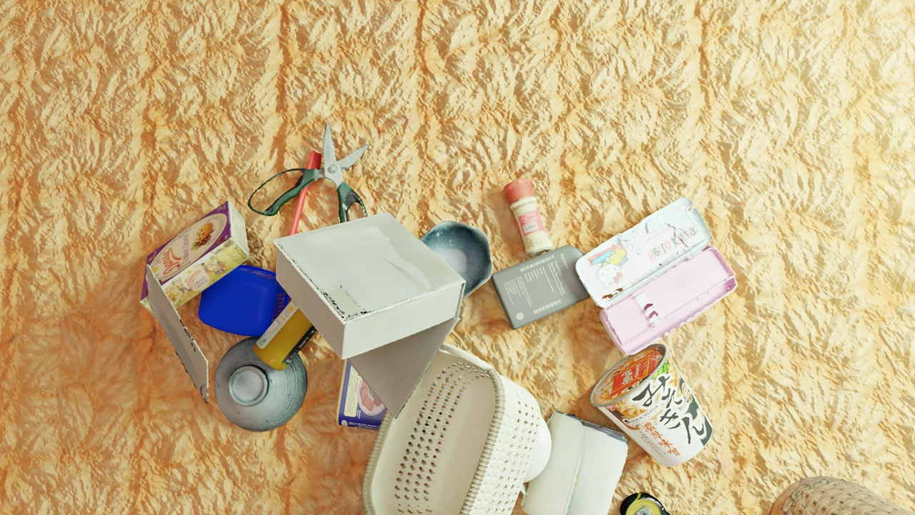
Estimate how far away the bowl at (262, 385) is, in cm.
92.0
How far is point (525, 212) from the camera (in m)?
0.915
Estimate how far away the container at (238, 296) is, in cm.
92.6
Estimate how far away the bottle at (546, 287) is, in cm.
92.2
